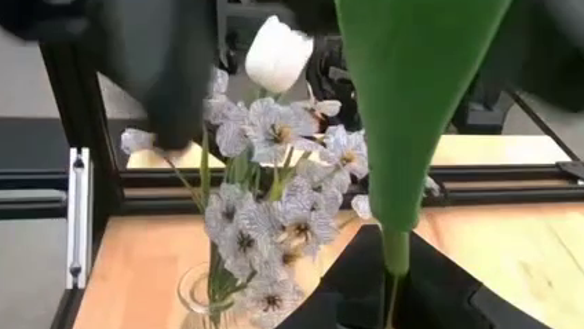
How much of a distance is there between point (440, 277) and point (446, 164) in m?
0.660

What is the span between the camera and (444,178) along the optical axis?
2.147 feet

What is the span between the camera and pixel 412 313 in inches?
3.13

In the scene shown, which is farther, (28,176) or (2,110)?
(2,110)

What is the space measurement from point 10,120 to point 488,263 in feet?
7.521

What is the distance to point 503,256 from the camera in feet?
1.824

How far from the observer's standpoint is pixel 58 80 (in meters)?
0.472

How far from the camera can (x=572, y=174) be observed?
0.672m

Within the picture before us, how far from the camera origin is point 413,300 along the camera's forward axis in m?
0.078

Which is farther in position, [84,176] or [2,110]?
[2,110]

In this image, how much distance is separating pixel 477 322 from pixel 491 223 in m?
0.606

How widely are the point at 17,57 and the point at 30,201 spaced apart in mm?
2535

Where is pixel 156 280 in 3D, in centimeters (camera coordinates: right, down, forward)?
(-14.8, 12.8, 51.6)

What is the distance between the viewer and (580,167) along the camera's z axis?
683 mm

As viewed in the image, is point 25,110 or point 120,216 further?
point 25,110

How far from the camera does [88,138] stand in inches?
20.37

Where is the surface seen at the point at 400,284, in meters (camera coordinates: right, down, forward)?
(0.021, 0.023, 0.085)

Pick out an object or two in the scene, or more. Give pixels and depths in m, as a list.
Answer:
- green stem (395, 249): 0.087 m
